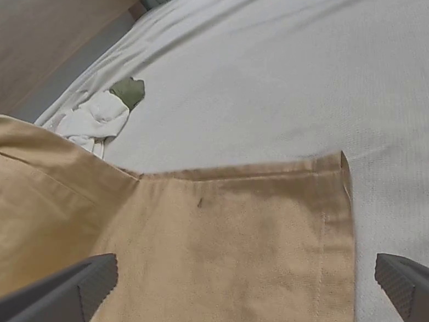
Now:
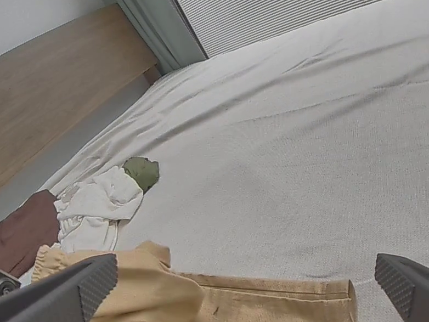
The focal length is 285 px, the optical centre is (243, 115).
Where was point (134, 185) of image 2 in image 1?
[119, 103]
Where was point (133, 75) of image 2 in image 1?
[118, 11]
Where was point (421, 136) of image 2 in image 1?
[413, 24]
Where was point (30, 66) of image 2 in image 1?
[11, 8]
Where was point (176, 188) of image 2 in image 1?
[162, 101]
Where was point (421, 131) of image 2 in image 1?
[414, 20]
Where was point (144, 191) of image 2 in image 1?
[130, 108]
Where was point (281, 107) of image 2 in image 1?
[268, 15]
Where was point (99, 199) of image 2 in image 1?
[84, 120]
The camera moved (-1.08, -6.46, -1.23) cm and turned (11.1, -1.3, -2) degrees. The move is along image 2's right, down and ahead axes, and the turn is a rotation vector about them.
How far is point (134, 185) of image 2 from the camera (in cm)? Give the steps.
Same point in image 1: (119, 103)
Lens distortion: too large to triangulate
Depth by eye ≈ 51.2 cm
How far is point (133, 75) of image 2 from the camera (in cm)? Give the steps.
Same point in image 1: (118, 11)
Lens distortion: too large to triangulate
Depth by eye ≈ 133.3 cm
